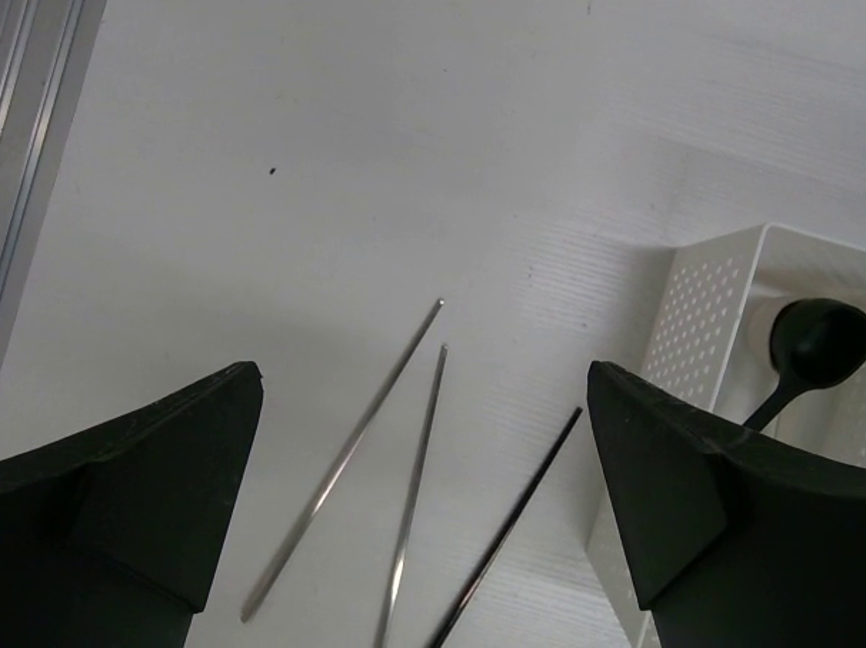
[request] Give the distance from the end effector fingertips to the black spoon seen at (823, 337).
(a) 0.05m
(b) 0.12m
(c) 0.03m
(d) 0.24m
[reply] (d) 0.24m
